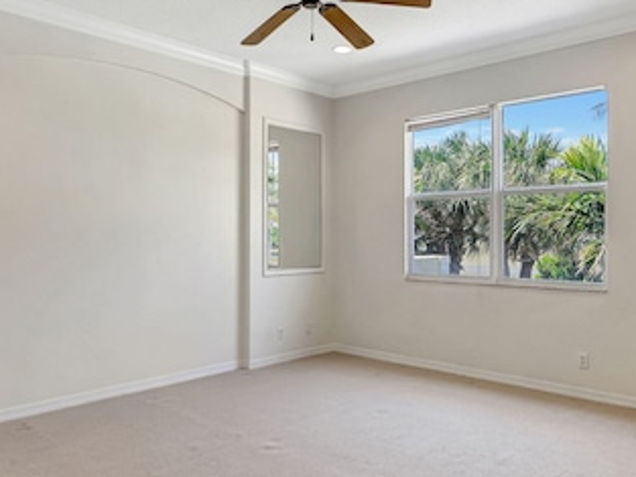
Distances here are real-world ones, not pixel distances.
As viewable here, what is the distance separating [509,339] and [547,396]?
0.56m

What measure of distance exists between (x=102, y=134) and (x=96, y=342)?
156 centimetres

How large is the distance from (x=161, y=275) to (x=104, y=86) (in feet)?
5.02

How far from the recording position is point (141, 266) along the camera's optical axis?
4.69m

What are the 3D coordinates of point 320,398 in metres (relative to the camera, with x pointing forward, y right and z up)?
(4.36, 0.02, -1.20)

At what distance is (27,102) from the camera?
4041mm

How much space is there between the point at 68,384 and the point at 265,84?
3.07 metres

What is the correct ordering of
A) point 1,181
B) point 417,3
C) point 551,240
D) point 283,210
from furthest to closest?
point 283,210 > point 551,240 > point 1,181 > point 417,3

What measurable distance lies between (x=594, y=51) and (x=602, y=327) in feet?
6.75

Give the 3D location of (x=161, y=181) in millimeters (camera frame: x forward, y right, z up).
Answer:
(4805, -1272, 464)

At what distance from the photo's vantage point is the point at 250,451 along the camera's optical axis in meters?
3.31

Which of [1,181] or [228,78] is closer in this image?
[1,181]

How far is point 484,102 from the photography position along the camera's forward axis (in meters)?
4.95

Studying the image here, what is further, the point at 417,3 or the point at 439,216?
the point at 439,216

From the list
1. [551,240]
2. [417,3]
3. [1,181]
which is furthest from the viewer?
[551,240]

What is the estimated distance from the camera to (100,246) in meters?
4.44

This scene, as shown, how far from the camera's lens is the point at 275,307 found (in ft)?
18.3

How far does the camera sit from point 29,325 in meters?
4.06

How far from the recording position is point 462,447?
336 centimetres

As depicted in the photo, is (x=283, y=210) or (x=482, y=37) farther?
(x=283, y=210)

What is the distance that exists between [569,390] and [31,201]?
4161 mm

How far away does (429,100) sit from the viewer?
5.34m

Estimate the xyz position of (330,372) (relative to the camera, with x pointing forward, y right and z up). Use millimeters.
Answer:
(5182, 115, -1196)
